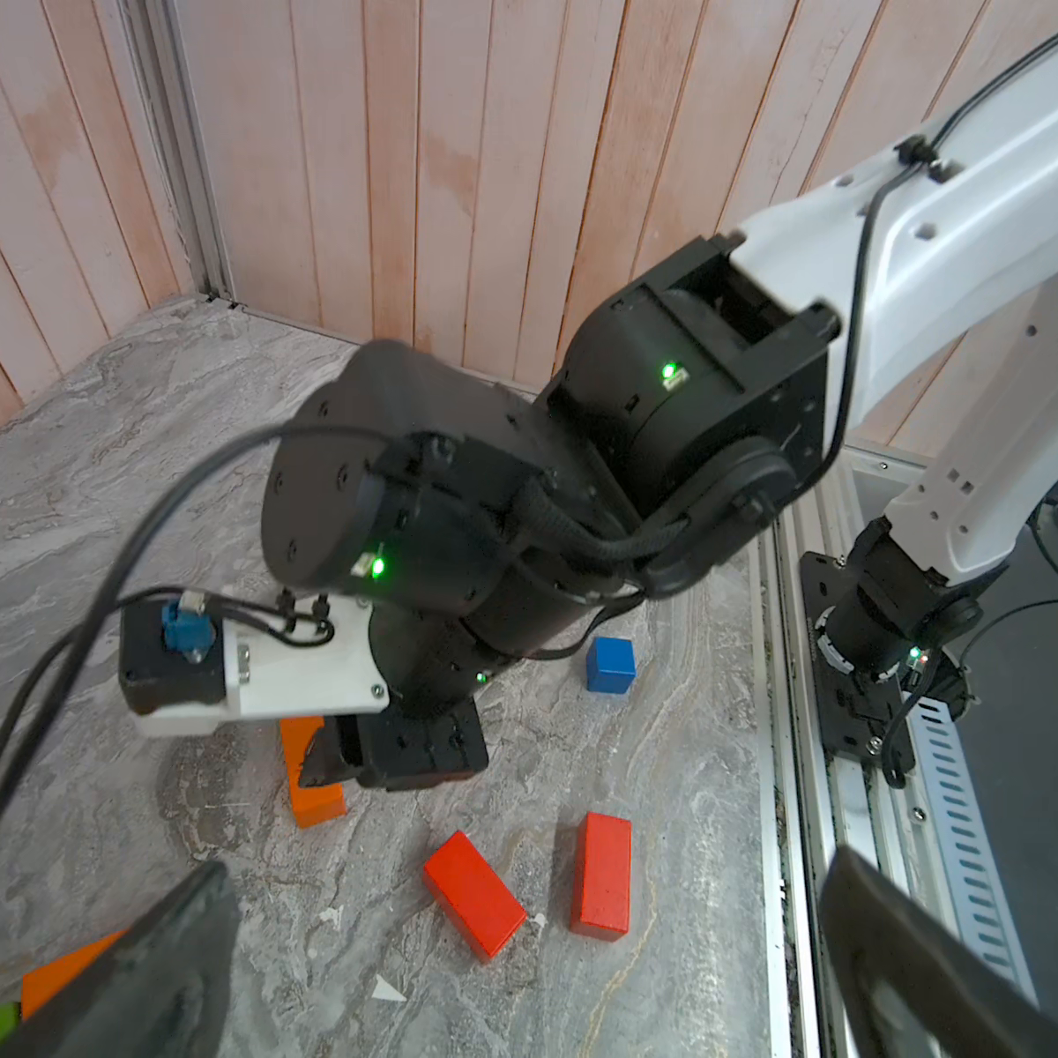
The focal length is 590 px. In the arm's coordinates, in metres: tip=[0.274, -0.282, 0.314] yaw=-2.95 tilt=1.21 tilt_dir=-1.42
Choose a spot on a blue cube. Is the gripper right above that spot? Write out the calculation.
Blue cube: at (609, 663)
Where the gripper would land: (463, 1046)
Offset right in the picture: about 0.093 m
Offset up in the picture: about 0.209 m
Picture right, in the arm's axes = (cos(yaw), sin(yaw)) = (cos(-2.95), sin(-2.95)) = (-0.982, -0.190)
Picture up, in the arm's axes = (-sin(yaw), cos(yaw)) = (0.190, -0.982)
Move = offset right * picture right + offset up * picture up = 0.093 * (-0.982, -0.190) + 0.209 * (0.190, -0.982) = (-0.052, -0.223) m
Goal = tip + move = (0.274, -0.282) + (-0.052, -0.223) = (0.222, -0.505) m
Length of the move = sqrt((-0.052)^2 + (-0.223)^2) = 0.229 m
Lined up (within 0.02 m)? 0.229 >= 0.02, so no
